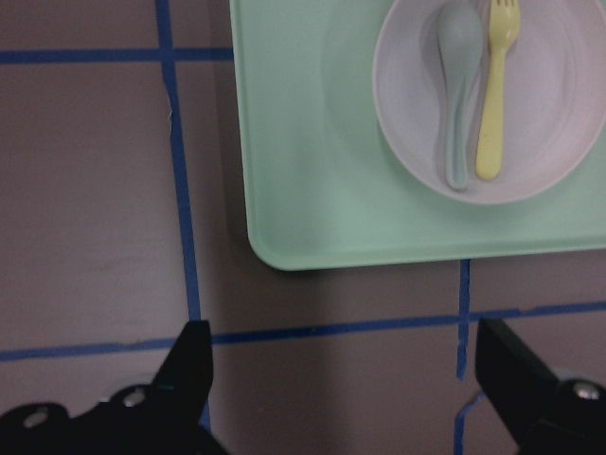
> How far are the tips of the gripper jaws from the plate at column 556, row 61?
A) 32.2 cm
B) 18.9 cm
A) 32.2 cm
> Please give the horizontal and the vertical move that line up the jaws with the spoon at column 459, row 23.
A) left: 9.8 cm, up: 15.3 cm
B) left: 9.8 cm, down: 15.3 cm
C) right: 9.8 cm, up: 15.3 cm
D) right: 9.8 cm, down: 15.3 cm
C) right: 9.8 cm, up: 15.3 cm
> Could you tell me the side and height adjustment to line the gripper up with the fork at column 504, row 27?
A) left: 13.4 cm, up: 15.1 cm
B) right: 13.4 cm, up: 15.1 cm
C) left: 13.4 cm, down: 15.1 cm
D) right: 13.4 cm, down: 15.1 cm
B) right: 13.4 cm, up: 15.1 cm
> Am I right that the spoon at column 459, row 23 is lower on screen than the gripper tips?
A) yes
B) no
B) no
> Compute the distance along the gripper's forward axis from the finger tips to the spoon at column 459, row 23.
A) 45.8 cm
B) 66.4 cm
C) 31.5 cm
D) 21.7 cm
D) 21.7 cm
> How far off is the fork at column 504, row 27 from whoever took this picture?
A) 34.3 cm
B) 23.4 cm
A) 34.3 cm
